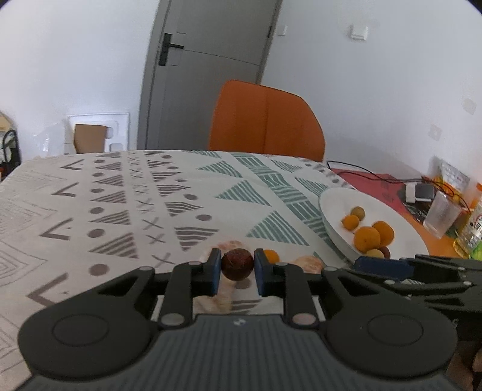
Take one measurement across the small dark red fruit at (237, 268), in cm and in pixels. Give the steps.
Actual size: about 2.0 cm
Edge pixels: (237, 248), (237, 281)
Size in the image = 281 - 248 = 33 px
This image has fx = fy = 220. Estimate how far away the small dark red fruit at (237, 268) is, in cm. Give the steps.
Depth = focal length * actual size / size in the image = 220 * 2.0 / 33 = 13.3 cm
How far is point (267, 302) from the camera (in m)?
0.188
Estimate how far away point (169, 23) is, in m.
1.074
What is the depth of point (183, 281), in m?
0.083
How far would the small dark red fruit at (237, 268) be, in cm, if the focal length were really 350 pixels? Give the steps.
Depth = focal length * actual size / size in the image = 350 * 2.0 / 33 = 21.2 cm
